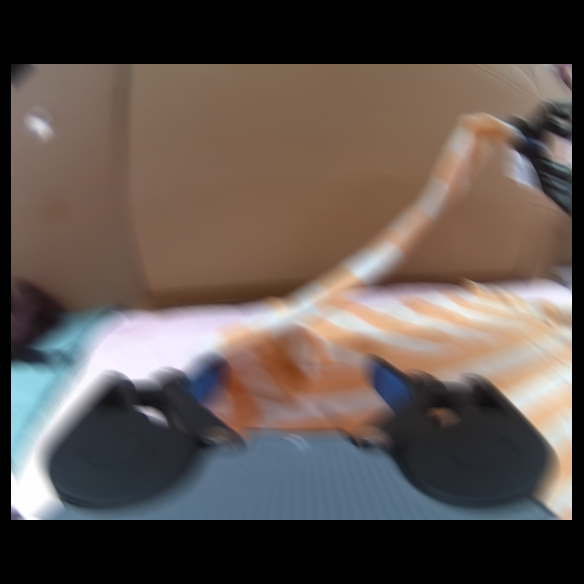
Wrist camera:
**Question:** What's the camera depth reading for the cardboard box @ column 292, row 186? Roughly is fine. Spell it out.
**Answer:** Twenty-nine centimetres

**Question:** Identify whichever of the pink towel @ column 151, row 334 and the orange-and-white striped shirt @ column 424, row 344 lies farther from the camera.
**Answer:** The pink towel

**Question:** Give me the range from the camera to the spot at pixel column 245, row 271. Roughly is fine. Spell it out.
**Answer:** Thirty-three centimetres

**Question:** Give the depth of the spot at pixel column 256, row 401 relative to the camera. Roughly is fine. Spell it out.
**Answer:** Eighteen centimetres

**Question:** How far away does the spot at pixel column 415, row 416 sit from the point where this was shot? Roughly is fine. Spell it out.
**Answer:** Seven centimetres

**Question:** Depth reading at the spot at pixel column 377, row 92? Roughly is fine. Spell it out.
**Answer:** Twenty-three centimetres

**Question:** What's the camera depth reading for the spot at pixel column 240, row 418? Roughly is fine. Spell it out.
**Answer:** Seventeen centimetres

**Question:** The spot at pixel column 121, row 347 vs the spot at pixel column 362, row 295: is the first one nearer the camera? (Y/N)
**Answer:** Y

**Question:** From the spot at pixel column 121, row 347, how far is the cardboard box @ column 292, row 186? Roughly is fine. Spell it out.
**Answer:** Twenty-seven centimetres

